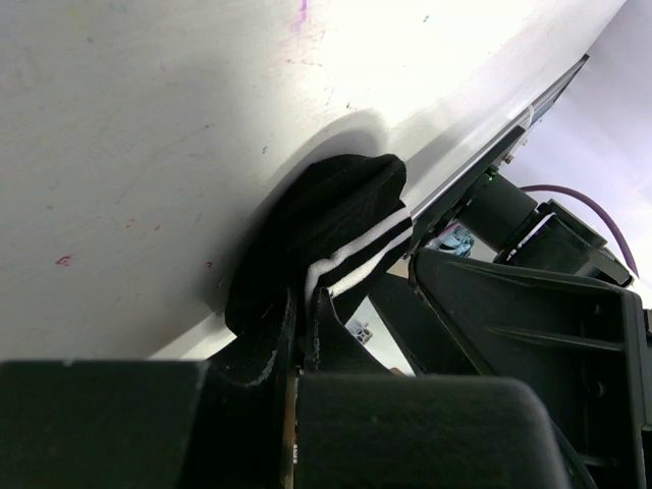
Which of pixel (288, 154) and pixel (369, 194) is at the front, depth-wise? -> pixel (288, 154)
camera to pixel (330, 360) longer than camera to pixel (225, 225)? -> no
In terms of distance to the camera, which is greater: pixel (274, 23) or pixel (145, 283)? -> pixel (145, 283)
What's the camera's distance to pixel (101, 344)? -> approximately 3.7 inches
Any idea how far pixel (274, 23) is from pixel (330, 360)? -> approximately 2.4 inches
